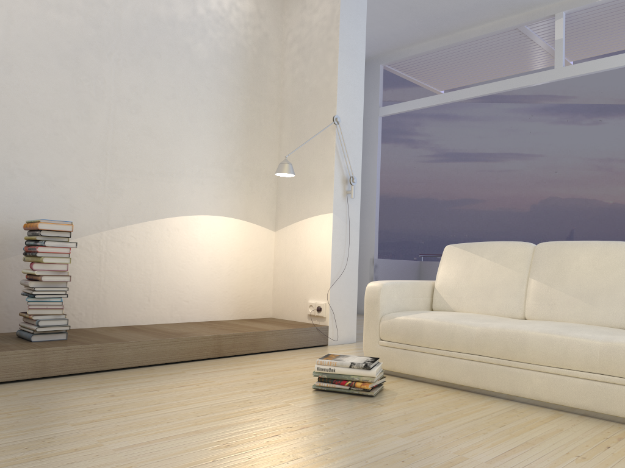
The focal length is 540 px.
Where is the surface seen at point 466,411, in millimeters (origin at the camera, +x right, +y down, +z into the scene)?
(715, 826, 2513)

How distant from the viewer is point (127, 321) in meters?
3.92

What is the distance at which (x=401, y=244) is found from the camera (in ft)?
35.1

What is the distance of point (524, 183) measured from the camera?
1059 centimetres

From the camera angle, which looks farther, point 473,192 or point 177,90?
point 473,192

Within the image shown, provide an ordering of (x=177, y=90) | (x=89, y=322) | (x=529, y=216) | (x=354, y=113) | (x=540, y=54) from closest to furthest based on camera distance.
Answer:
(x=89, y=322) → (x=177, y=90) → (x=354, y=113) → (x=540, y=54) → (x=529, y=216)

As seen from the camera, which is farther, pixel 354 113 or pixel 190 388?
pixel 354 113

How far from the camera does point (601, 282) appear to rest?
119 inches

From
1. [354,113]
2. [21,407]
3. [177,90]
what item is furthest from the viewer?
[354,113]

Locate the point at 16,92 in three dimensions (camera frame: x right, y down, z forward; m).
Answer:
(-1.87, -0.89, 3.42)

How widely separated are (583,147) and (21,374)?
417 inches

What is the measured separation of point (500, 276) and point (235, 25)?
303 cm

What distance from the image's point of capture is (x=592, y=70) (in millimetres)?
5559

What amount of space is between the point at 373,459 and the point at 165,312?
8.76 feet

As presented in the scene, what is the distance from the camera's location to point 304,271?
4.64 meters

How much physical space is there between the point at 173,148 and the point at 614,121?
31.3 ft

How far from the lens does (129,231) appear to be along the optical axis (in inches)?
155

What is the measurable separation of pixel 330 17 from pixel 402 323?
2.79 m

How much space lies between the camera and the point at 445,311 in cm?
350

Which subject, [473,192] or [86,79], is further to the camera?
[473,192]

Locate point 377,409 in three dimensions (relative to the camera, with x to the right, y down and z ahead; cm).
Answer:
(30, 81, 249)

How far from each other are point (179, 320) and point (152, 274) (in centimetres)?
43

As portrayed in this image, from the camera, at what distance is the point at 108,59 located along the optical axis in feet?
12.6
